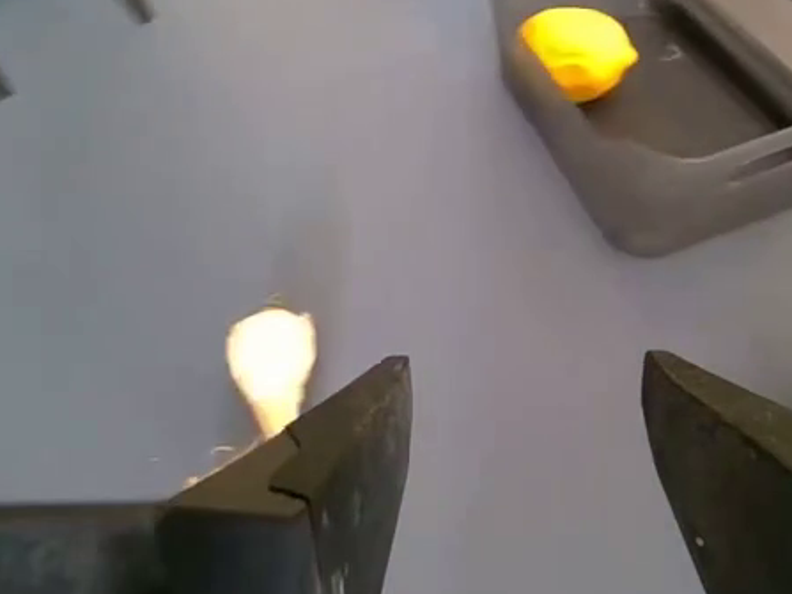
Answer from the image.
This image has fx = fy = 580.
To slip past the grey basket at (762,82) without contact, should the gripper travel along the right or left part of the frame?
left
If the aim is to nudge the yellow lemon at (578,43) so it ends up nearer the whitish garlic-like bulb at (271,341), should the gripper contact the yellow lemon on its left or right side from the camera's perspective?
right
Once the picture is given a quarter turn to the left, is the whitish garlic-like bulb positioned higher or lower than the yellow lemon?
lower
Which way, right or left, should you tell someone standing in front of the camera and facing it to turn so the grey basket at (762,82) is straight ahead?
left
